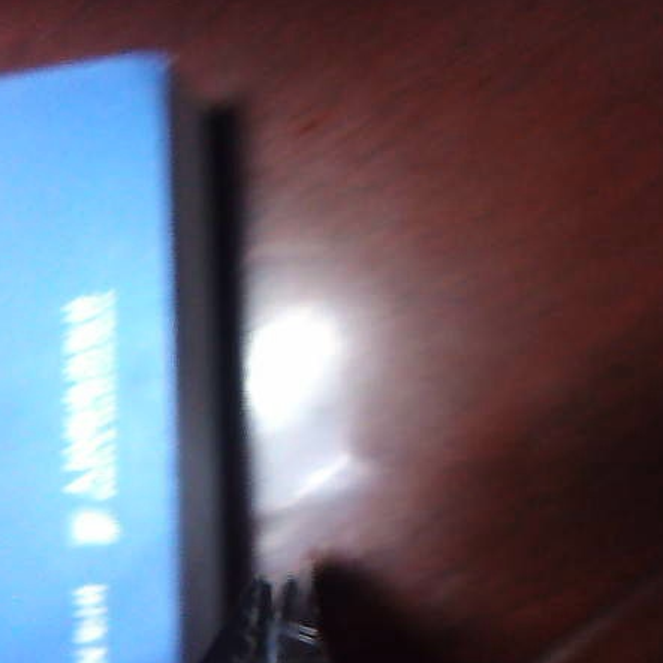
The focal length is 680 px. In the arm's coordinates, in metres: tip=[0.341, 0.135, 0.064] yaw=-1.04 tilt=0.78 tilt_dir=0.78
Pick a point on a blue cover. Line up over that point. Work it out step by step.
Blue cover: pixel (12, 464)
Going straight down, the gripper lands at: (307, 572)
Offset right in the image ≈ -0.041 m
Offset up in the image ≈ 0.017 m
Image right, in the arm's axes = (cos(yaw), sin(yaw)) = (cos(-1.04), sin(-1.04)) = (0.506, -0.862)
Image up, in the arm's axes = (-sin(yaw), cos(yaw)) = (0.862, 0.506)
Move = offset right × image right + offset up × image up = -0.041 × (0.506, -0.862) + 0.017 × (0.862, 0.506) = (-0.006, 0.044) m
Target = tip + move = (0.341, 0.135) + (-0.006, 0.044) = (0.335, 0.179) m
Length of the move = √((-0.006)² + 0.044²) = 0.044 m
Lined up to begin with (within 0.02 m)? 0.044 ≥ 0.02, so no
